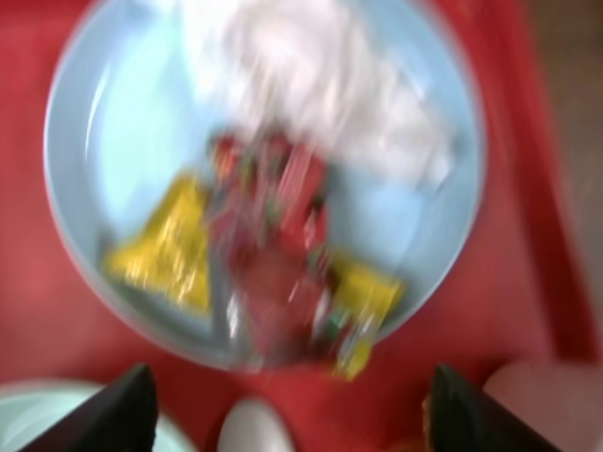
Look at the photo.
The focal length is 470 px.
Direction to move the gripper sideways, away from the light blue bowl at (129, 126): right.
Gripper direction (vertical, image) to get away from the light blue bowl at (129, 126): down.
